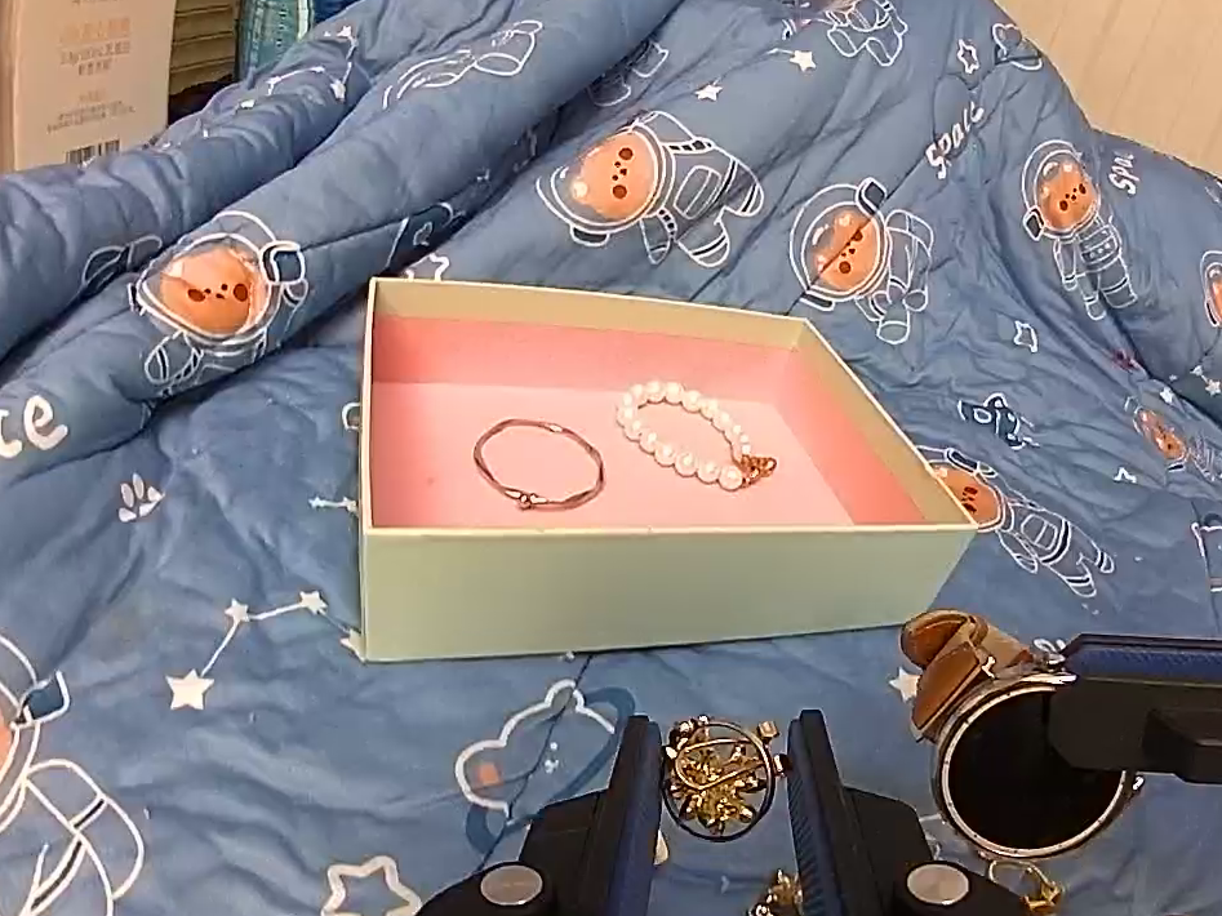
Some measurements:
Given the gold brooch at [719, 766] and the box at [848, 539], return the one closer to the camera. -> The gold brooch.
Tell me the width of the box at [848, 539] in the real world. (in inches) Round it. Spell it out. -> Eight inches.
